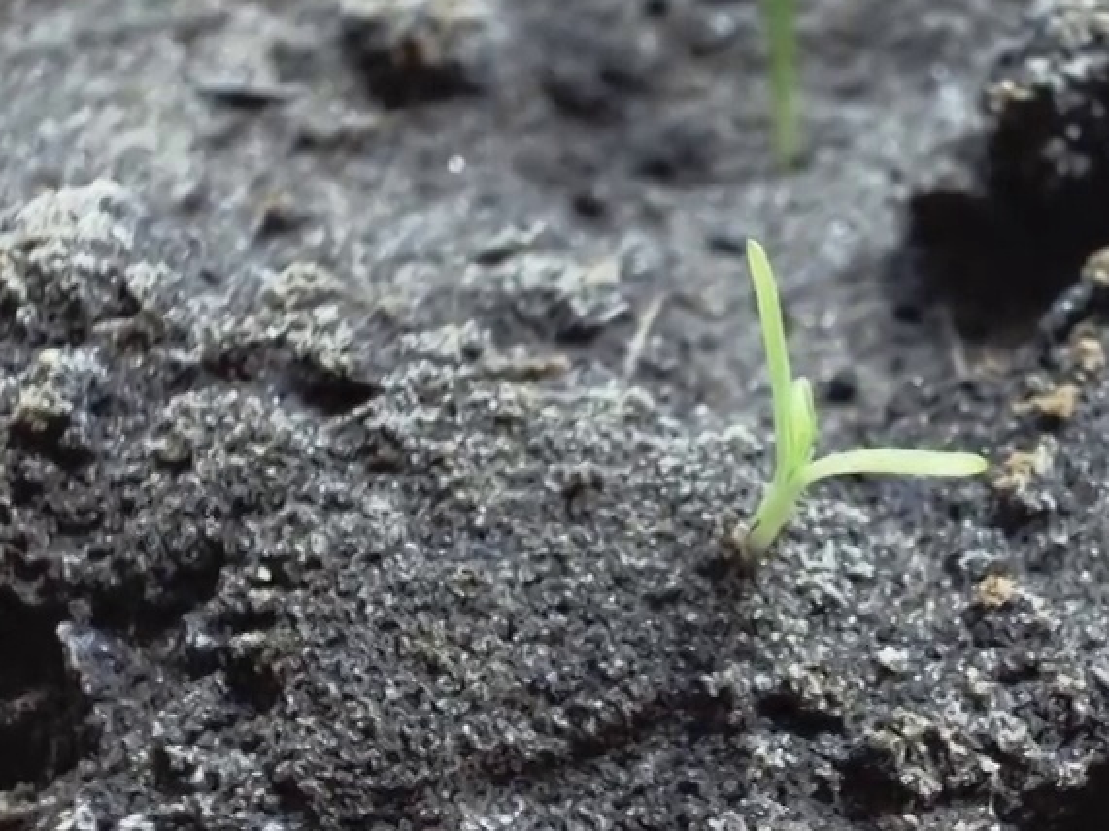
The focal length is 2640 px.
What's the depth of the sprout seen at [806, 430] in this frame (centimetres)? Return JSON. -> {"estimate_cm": 17.0}
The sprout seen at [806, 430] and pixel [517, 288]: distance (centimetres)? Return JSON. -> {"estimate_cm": 4.2}
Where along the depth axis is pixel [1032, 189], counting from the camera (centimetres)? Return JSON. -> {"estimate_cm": 20.9}
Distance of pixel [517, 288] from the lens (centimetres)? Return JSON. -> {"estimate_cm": 20.2}
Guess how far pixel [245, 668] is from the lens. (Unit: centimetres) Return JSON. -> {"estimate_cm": 17.1}
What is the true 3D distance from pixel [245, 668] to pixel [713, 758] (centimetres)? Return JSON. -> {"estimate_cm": 3.1}
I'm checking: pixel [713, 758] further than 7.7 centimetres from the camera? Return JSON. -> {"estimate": true}
